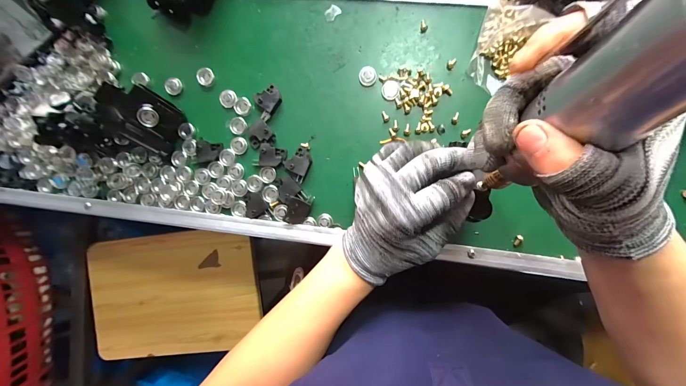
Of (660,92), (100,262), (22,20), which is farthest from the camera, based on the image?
(100,262)

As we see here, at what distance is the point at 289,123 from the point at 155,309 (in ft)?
1.685

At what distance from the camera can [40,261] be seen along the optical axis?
57.5 centimetres

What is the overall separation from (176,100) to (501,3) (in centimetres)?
35.6

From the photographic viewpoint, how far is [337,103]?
325 mm

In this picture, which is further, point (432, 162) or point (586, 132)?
point (432, 162)

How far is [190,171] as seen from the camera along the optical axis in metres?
0.336

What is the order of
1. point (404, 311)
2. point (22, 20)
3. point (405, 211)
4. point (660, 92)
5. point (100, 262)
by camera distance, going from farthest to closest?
point (100, 262) > point (22, 20) > point (404, 311) > point (405, 211) > point (660, 92)

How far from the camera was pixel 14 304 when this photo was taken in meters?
0.569

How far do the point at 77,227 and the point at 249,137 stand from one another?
52.1 cm

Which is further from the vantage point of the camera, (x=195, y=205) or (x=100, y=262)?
(x=100, y=262)

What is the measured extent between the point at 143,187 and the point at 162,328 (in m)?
0.400

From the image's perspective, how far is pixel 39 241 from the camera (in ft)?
1.914

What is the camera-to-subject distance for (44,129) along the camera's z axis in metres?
0.277

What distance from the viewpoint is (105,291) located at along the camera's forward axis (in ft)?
1.867

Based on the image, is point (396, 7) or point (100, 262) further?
point (100, 262)

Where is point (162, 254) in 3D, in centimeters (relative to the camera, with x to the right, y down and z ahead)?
(-35.8, 12.2, 59.4)

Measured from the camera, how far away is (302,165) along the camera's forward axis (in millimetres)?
321

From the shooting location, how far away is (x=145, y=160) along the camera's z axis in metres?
0.339

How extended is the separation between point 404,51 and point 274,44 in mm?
140

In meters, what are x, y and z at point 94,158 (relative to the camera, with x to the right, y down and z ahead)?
(-0.278, -0.038, 0.334)

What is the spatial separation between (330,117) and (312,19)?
0.354 ft

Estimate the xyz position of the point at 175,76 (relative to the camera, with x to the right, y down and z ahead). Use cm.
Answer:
(-19.0, -13.2, 33.8)
